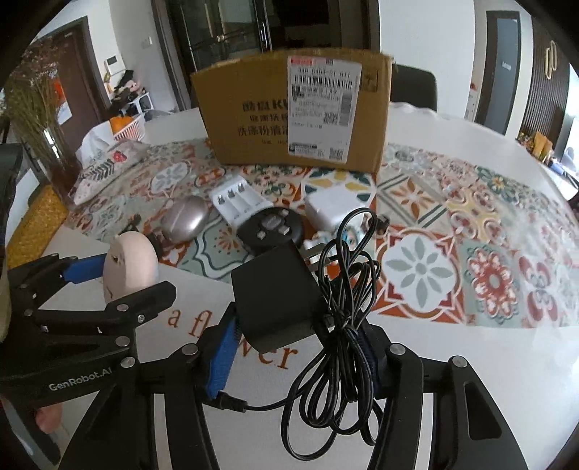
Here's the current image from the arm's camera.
[INFO] extra depth of the spot at (325, 117) over the spot at (455, 290): 2.2 inches
[INFO] viewer distance to the spot at (189, 97): 56.9 inches
[INFO] depth to the spot at (229, 355): 3.4 inches
[INFO] viewer distance to the spot at (225, 325): 3.7 inches
[INFO] lens-to-spot at (303, 84) distance: 7.3 inches
